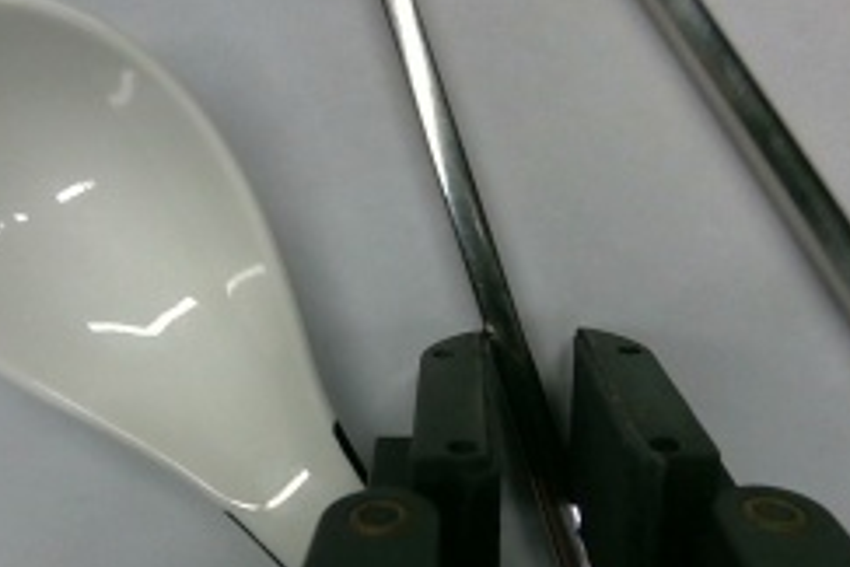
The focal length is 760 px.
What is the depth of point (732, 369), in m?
0.110
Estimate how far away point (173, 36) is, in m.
0.103
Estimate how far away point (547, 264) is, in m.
0.108
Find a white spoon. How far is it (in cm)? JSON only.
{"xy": [75, 271], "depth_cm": 8.8}
